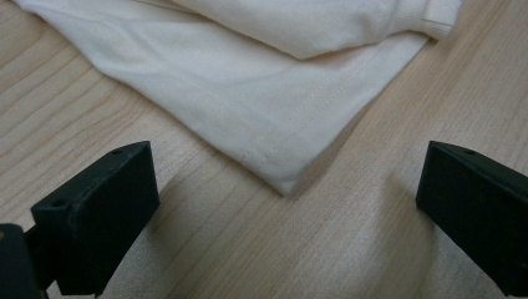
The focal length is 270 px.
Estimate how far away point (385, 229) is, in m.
0.091
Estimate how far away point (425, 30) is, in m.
0.118
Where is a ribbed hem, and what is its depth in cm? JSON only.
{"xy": [424, 15], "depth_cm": 11.3}
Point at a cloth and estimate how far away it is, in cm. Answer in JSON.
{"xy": [268, 102], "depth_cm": 11.1}
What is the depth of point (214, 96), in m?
0.113
